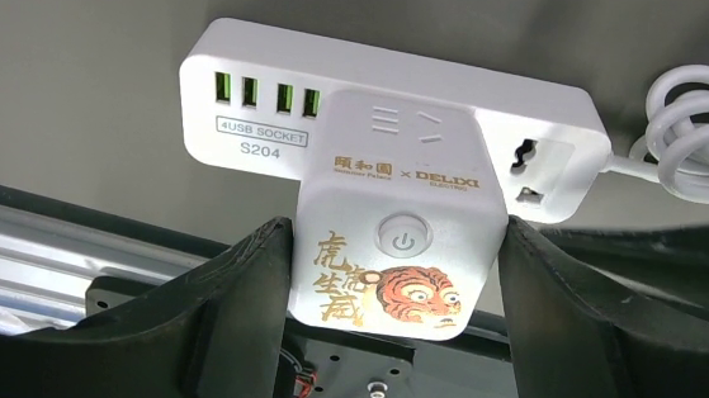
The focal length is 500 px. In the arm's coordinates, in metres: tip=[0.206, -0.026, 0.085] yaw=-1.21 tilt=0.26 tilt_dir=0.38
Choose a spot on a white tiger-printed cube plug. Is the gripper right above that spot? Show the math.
White tiger-printed cube plug: pixel (401, 219)
Where the gripper would land: (395, 228)
Error right in the picture ~ 0.002 m
Error up in the picture ~ 0.015 m
Picture right, in the arm's axes = (cos(yaw), sin(yaw)) = (cos(-1.21), sin(-1.21)) = (0.353, -0.936)
Picture up, in the arm's axes = (-sin(yaw), cos(yaw)) = (0.936, 0.353)
Move = error right * picture right + error up * picture up = 0.002 * (0.353, -0.936) + 0.015 * (0.936, 0.353) = (0.015, 0.003) m
Goal = tip + move = (0.206, -0.026) + (0.015, 0.003) = (0.221, -0.023) m
Distance to move = sqrt(0.015**2 + 0.003**2) = 0.015 m
Lined up (within 0.02 m)? 0.015 < 0.02, so yes
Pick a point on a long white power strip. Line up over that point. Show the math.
Long white power strip: pixel (254, 80)
Where the gripper would land: (395, 228)
Error right in the picture ~ -0.050 m
Error up in the picture ~ 0.026 m
Picture right, in the arm's axes = (cos(yaw), sin(yaw)) = (cos(-1.21), sin(-1.21)) = (0.353, -0.936)
Picture up, in the arm's axes = (-sin(yaw), cos(yaw)) = (0.936, 0.353)
Move = error right * picture right + error up * picture up = -0.050 * (0.353, -0.936) + 0.026 * (0.936, 0.353) = (0.007, 0.056) m
Goal = tip + move = (0.206, -0.026) + (0.007, 0.056) = (0.213, 0.030) m
Distance to move = sqrt(0.007**2 + 0.056**2) = 0.056 m
Lined up already (within 0.02 m)? 0.056 >= 0.02, so no
